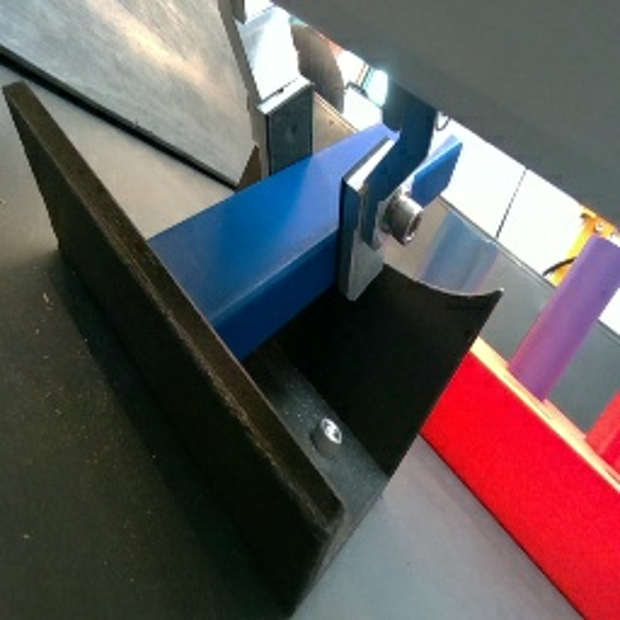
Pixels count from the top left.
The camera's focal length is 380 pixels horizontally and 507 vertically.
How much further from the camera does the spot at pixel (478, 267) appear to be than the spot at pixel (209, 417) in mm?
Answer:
Roughly 174 millimeters
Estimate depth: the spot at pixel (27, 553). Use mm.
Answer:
Roughly 64 millimeters
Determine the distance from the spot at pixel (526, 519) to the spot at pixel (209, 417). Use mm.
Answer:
Roughly 202 millimeters
